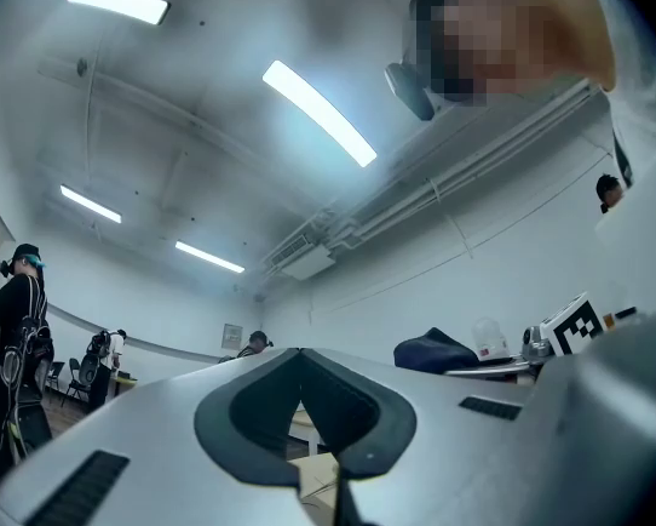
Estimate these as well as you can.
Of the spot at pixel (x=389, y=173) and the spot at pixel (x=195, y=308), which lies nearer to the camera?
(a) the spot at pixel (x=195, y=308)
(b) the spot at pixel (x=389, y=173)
(b)
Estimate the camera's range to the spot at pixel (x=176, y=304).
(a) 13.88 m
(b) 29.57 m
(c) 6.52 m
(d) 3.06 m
(d)
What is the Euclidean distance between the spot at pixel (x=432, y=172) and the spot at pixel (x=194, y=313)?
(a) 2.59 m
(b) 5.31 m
(b)
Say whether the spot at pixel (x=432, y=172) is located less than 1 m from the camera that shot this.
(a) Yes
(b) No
(b)
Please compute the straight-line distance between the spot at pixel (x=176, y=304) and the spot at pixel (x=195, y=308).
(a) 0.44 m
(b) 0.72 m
(a)
